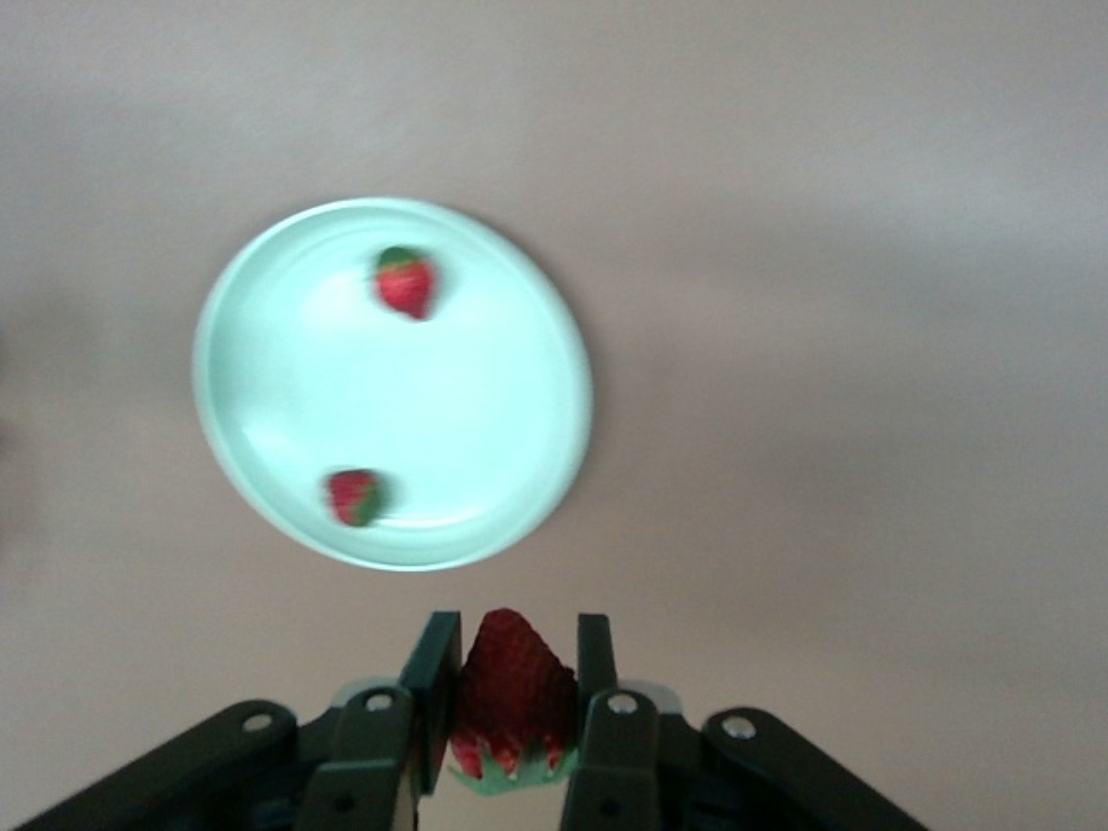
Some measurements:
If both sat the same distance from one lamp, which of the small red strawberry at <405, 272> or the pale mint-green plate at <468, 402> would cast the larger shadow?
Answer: the pale mint-green plate
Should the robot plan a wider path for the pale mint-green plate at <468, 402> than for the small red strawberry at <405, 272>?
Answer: yes
